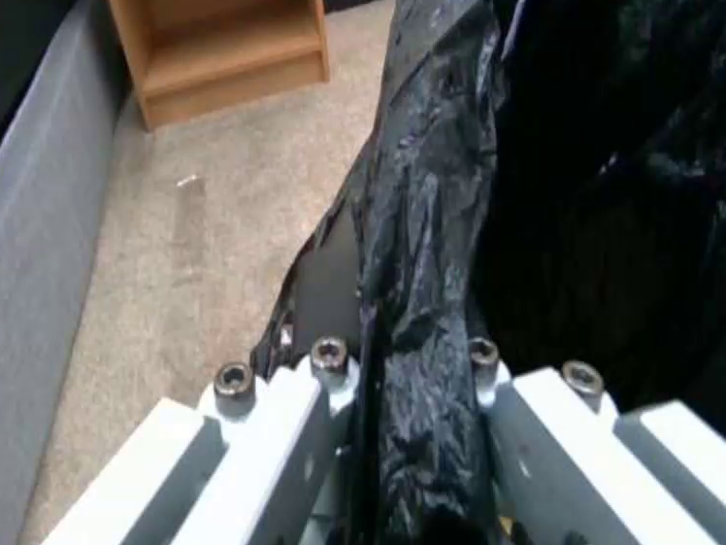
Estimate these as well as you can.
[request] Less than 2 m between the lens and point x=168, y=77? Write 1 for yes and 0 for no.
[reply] 1
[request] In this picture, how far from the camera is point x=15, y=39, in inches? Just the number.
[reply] 26.0
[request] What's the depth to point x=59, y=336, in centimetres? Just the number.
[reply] 58.0
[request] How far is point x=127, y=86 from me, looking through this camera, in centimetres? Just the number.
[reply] 109.1
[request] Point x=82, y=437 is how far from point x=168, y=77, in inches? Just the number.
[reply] 25.1
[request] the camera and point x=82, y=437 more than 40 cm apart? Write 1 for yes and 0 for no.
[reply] 1
